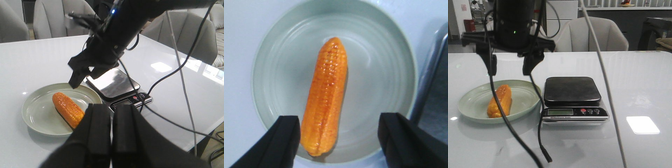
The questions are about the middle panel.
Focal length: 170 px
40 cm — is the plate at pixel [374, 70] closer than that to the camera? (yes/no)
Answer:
yes
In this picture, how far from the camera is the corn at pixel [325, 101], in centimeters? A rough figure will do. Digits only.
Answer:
19
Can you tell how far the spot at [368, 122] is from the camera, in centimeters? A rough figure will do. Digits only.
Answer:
22
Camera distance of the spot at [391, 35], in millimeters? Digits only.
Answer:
208
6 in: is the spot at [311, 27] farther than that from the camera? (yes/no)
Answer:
yes
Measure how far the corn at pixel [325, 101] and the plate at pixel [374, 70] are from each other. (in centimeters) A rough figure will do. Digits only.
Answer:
8
